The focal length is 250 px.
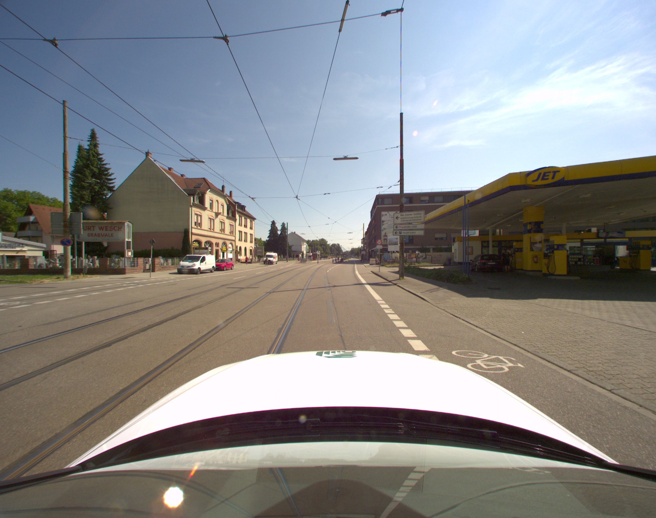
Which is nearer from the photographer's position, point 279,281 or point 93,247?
point 279,281

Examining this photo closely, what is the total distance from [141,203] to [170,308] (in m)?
37.8

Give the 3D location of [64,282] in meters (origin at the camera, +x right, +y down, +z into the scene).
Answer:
(-16.48, 1.51, 15.11)

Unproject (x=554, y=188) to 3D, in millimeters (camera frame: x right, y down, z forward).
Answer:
(11329, -3484, 12550)

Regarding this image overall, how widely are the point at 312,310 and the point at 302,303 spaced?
3.79ft

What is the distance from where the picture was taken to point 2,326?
5384 millimetres

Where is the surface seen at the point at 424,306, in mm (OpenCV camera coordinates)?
(2931, 1542, 7816)

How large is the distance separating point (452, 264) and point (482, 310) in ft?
89.2

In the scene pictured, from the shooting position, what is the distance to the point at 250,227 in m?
61.5

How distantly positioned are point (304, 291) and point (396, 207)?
56011 millimetres

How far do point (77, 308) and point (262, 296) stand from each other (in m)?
5.29

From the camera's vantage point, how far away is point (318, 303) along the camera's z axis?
26.7 feet

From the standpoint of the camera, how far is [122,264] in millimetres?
24729

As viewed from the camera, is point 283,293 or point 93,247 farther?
point 93,247

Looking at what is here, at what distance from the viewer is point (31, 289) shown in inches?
460

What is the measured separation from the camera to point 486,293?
9.91 m

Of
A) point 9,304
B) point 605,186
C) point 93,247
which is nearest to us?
point 9,304

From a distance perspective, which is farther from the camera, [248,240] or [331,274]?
[248,240]

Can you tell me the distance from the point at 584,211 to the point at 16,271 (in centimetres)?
4671

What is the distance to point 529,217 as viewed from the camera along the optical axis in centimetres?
1685

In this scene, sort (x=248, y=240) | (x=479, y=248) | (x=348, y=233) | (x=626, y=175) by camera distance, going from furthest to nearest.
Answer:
1. (x=348, y=233)
2. (x=248, y=240)
3. (x=479, y=248)
4. (x=626, y=175)

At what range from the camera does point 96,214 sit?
3431cm

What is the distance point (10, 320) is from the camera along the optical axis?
5926 mm
